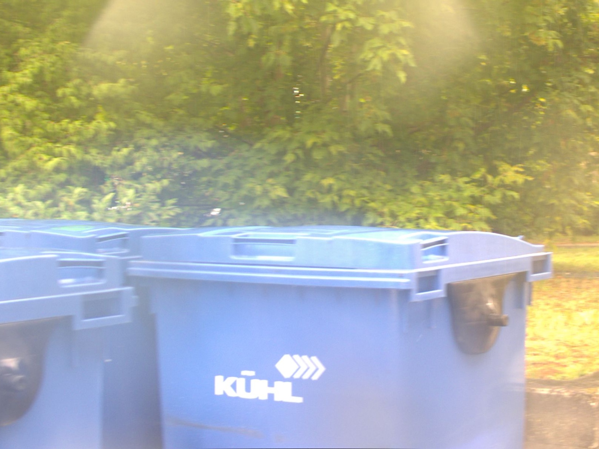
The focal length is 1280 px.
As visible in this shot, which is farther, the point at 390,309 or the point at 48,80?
the point at 48,80

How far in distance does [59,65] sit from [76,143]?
51cm

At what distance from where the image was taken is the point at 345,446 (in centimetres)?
420

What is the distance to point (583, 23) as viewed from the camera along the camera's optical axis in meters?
9.46

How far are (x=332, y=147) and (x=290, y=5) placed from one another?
1672 millimetres

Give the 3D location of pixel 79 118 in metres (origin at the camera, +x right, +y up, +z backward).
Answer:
(-1.48, 0.71, -8.66)

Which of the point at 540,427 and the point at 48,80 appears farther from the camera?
the point at 48,80

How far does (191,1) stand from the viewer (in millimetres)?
8978

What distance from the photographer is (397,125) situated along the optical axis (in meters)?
9.94

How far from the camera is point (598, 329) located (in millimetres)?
7016

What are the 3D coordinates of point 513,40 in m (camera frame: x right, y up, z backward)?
(1.60, 1.37, -9.58)

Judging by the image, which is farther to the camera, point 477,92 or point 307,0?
point 477,92

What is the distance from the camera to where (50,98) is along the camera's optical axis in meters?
8.45

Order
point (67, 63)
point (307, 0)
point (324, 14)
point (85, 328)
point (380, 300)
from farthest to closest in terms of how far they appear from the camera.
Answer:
point (67, 63) > point (324, 14) > point (307, 0) > point (380, 300) > point (85, 328)

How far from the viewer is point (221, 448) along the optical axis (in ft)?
14.4

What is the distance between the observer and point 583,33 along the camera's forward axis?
9.73 m

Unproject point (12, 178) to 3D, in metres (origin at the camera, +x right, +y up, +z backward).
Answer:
(-1.83, 0.29, -8.17)

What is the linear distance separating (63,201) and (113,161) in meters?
0.54

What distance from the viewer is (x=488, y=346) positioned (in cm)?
421

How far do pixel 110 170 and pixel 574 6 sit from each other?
379 cm

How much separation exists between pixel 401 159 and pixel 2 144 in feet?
9.96

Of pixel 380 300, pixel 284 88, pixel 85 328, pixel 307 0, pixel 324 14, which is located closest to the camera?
pixel 85 328

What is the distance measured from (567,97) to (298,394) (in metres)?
5.85
